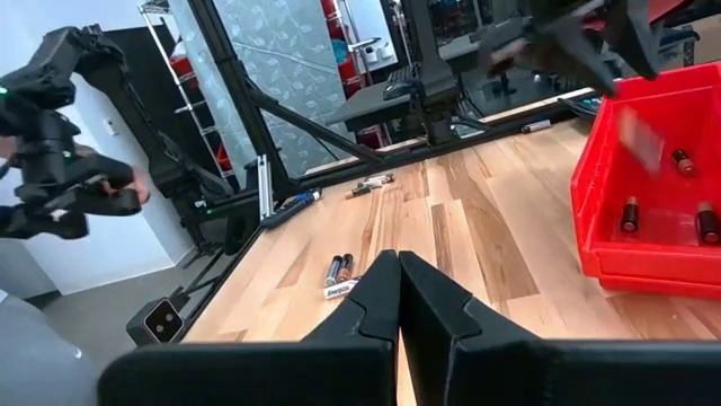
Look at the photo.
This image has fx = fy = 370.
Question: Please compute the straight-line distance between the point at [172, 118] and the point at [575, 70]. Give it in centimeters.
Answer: Just about 283.1 cm.

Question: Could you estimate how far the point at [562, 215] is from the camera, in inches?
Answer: 16.3 in, roughly.

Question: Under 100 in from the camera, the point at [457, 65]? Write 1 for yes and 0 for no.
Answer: 1

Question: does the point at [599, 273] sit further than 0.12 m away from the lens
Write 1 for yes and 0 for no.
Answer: 1

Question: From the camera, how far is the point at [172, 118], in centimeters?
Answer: Approximately 260.9 cm.

